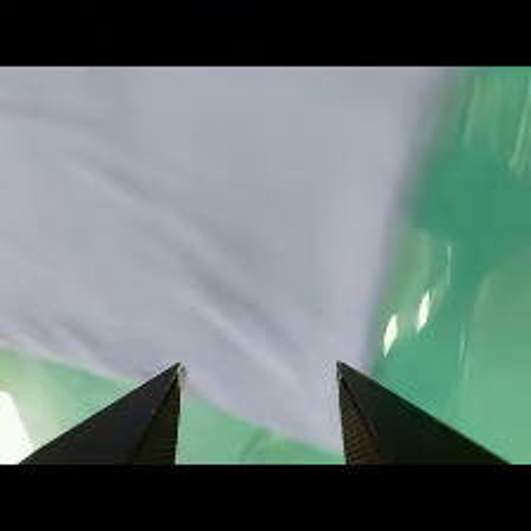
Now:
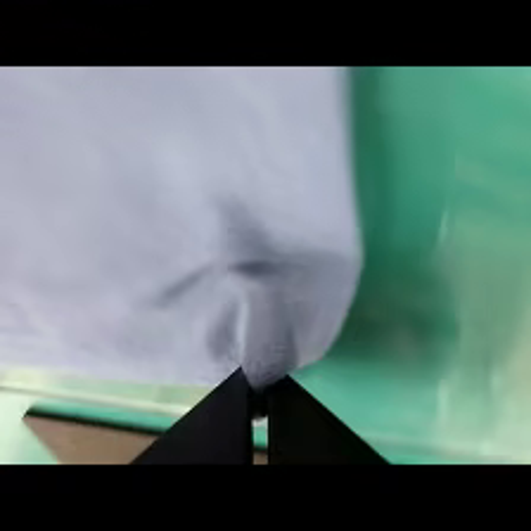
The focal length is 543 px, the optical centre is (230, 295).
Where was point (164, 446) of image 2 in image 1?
on the gripper
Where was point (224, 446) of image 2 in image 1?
on the gripper
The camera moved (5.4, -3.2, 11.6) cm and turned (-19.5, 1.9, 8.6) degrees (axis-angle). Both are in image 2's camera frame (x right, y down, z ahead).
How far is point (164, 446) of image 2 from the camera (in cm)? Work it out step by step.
Same point in image 1: it moves with the camera, so can't triangulate
Depth ≈ 11.1 cm
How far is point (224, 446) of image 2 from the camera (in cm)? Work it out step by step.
Same point in image 1: it moves with the camera, so can't triangulate
Depth ≈ 11.3 cm
